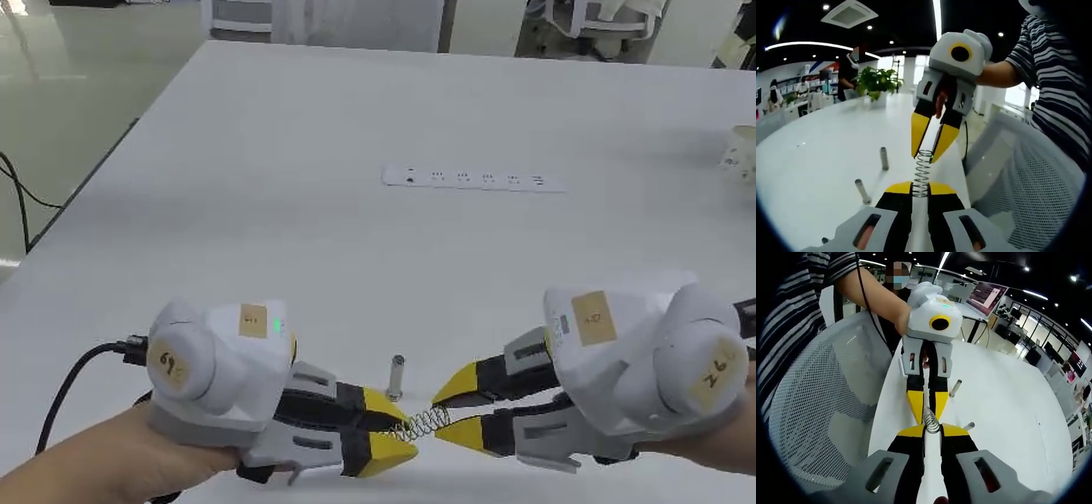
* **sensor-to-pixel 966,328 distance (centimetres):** 288
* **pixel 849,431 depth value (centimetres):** 18
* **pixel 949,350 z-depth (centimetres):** 18
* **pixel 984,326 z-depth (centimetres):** 386
